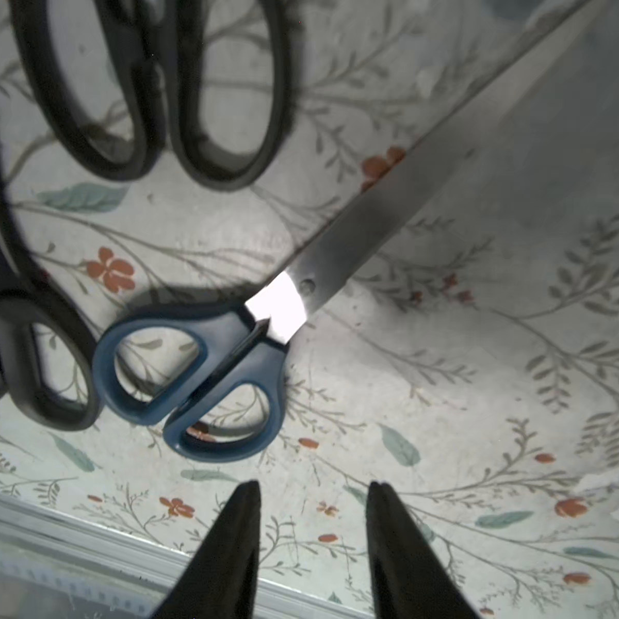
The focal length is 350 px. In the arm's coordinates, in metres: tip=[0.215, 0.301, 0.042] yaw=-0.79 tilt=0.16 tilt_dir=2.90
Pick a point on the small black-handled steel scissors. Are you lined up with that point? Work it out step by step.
Small black-handled steel scissors: pixel (148, 46)
Going straight down, the gripper lands at: (334, 392)
Error right in the picture ~ -0.044 m
Error up in the picture ~ 0.098 m
Picture right, in the arm's axes = (cos(yaw), sin(yaw)) = (cos(-0.79), sin(-0.79)) = (0.704, -0.710)
Picture up, in the arm's axes = (-sin(yaw), cos(yaw)) = (0.710, 0.704)
Move = error right * picture right + error up * picture up = -0.044 * (0.704, -0.710) + 0.098 * (0.710, 0.704) = (0.039, 0.100) m
Target = tip + move = (0.215, 0.301) + (0.039, 0.100) = (0.254, 0.401) m
Distance to move = sqrt(0.039**2 + 0.100**2) = 0.107 m
Lined up (within 0.02 m)? 0.107 >= 0.02, so no
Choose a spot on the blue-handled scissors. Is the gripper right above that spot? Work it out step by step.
Blue-handled scissors: pixel (241, 334)
Going straight down, the gripper lands at: (334, 392)
Error right in the picture ~ -0.029 m
Error up in the picture ~ 0.027 m
Picture right, in the arm's axes = (cos(yaw), sin(yaw)) = (cos(-0.79), sin(-0.79)) = (0.704, -0.710)
Picture up, in the arm's axes = (-sin(yaw), cos(yaw)) = (0.710, 0.704)
Move = error right * picture right + error up * picture up = -0.029 * (0.704, -0.710) + 0.027 * (0.710, 0.704) = (-0.001, 0.040) m
Target = tip + move = (0.215, 0.301) + (-0.001, 0.040) = (0.214, 0.341) m
Distance to move = sqrt((-0.001)**2 + 0.040**2) = 0.040 m
Lined up (within 0.02 m)? 0.040 >= 0.02, so no
